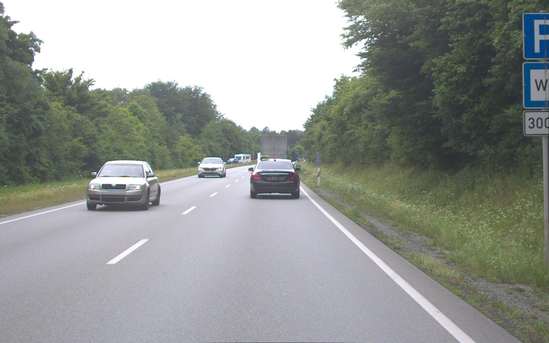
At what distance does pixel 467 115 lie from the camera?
3301cm

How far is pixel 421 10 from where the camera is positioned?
2982 cm

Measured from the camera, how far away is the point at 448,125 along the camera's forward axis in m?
35.9

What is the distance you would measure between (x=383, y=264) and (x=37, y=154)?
2281 inches

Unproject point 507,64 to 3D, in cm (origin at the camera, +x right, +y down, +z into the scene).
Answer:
(663, -291, 2770)

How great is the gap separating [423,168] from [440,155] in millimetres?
4004

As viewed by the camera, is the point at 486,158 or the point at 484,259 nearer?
the point at 484,259

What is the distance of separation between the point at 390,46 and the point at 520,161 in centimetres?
1085

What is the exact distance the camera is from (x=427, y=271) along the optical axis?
13.2 metres

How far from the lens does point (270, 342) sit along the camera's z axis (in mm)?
8251

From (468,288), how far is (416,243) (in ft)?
22.4

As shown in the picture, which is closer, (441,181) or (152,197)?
(152,197)

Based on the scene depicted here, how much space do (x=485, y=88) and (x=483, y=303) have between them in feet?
67.3

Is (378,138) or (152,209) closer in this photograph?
(152,209)

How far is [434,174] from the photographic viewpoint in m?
40.9

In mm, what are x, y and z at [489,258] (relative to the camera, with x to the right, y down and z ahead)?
(3049, 1257, 13739)

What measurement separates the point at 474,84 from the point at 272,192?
31.2 ft

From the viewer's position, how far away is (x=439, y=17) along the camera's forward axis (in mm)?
29941

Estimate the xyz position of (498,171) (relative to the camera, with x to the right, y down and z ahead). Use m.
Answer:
(7.16, 0.10, 31.06)

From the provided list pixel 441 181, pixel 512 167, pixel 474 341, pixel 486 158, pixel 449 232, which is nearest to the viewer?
pixel 474 341

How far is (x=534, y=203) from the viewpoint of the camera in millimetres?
22388

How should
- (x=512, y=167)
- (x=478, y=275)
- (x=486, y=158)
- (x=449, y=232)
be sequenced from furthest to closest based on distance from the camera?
(x=486, y=158) → (x=512, y=167) → (x=449, y=232) → (x=478, y=275)

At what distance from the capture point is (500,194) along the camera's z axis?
89.8 feet
